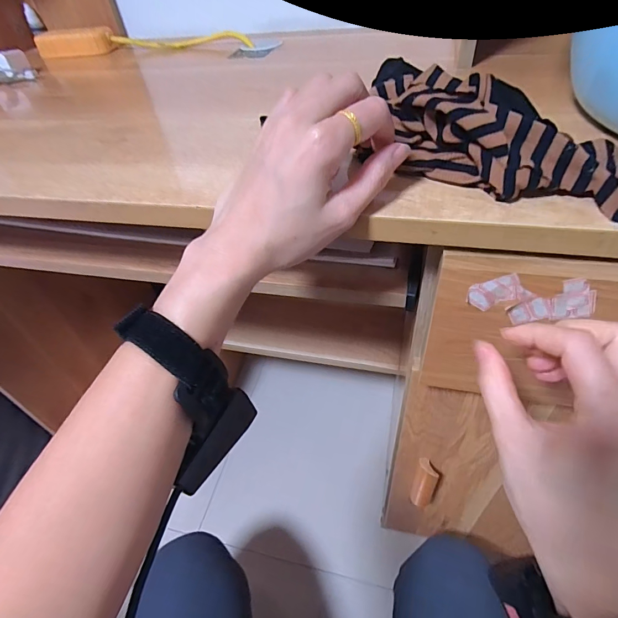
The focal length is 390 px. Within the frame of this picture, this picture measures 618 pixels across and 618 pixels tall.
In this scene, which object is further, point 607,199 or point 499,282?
point 499,282

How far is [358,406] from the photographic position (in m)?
0.882

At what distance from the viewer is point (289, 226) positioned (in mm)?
217

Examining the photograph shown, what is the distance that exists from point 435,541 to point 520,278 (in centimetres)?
46.8

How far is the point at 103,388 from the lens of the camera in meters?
0.204

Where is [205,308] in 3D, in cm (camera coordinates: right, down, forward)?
(-5.7, 0.0, 21.3)

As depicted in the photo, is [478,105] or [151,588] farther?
[151,588]

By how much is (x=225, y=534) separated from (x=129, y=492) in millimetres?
766

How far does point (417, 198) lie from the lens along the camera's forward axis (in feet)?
0.816

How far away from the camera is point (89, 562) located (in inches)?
7.08

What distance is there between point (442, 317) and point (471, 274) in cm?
4.5

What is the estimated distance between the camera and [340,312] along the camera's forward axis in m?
0.823

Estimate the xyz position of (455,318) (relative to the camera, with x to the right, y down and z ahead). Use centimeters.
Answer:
(10.9, 0.7, 28.7)

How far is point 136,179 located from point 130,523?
0.801 feet

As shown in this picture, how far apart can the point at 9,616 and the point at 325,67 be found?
2.205ft

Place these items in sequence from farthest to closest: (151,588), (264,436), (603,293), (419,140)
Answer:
(264,436) → (151,588) → (419,140) → (603,293)

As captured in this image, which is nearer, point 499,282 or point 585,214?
point 585,214

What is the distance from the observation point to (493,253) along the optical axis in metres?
0.238

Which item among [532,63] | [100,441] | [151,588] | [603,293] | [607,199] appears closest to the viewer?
[100,441]

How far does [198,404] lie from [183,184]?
17.3 centimetres

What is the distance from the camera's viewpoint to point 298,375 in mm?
908

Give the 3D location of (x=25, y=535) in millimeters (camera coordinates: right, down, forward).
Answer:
(-128, 103, 175)

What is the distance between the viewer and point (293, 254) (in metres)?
0.230
